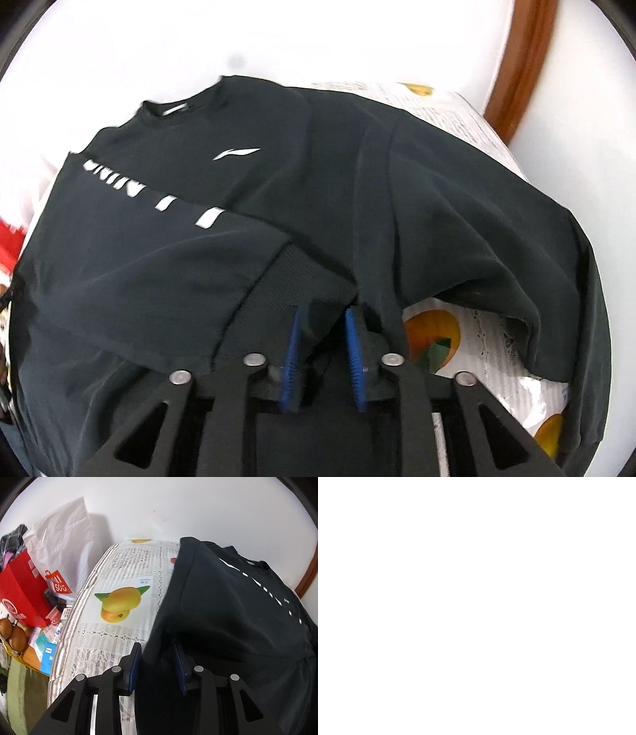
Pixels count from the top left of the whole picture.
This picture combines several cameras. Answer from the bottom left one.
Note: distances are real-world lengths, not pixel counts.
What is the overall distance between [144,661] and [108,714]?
7.0 cm

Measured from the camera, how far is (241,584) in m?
0.192

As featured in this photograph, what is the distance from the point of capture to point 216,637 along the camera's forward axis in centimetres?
12.3

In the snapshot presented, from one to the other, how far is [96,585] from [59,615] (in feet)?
0.877

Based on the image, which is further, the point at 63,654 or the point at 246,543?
the point at 246,543

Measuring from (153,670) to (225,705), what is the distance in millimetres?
74

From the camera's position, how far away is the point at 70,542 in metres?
0.211

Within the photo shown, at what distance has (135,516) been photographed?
0.261 metres

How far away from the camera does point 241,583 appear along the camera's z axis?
19.4cm

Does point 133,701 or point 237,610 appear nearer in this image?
point 133,701

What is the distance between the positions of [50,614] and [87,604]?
11.19 inches

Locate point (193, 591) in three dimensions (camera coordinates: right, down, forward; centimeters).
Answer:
(4.8, -2.9, 15.7)

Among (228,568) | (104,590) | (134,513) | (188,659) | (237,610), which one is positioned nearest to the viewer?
(188,659)

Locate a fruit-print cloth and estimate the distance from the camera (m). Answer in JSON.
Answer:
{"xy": [111, 572], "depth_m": 0.211}

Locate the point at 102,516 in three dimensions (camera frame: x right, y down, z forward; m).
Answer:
(-0.159, -0.288, 0.247)

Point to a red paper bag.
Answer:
[21,592]

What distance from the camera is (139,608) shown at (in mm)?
166

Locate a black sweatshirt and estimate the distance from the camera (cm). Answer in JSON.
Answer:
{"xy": [228, 600], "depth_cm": 15.3}

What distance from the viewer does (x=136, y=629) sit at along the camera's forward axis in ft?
0.487

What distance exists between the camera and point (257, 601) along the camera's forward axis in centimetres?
17.5

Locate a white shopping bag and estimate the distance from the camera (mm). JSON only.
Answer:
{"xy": [61, 544], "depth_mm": 196}
